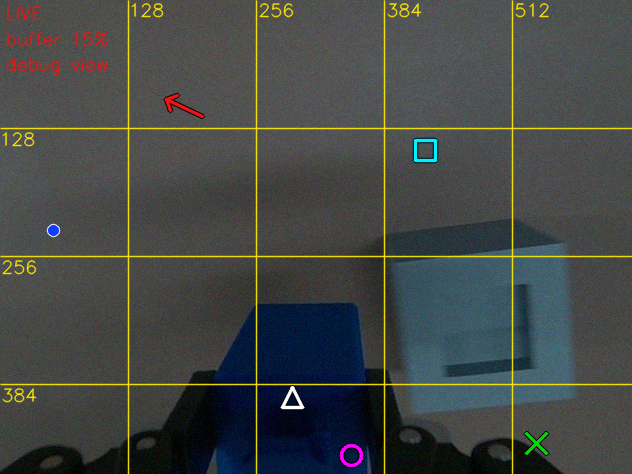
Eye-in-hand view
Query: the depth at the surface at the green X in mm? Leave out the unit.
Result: 372
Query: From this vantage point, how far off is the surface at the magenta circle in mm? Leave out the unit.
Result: 150
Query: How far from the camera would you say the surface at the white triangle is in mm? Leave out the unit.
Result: 150
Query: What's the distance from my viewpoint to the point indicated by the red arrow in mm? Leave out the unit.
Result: 334
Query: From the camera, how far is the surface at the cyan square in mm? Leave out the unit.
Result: 331
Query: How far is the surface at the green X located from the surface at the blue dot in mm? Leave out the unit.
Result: 391
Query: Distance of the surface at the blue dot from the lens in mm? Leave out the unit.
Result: 359
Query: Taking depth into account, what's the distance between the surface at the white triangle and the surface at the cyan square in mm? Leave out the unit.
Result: 226
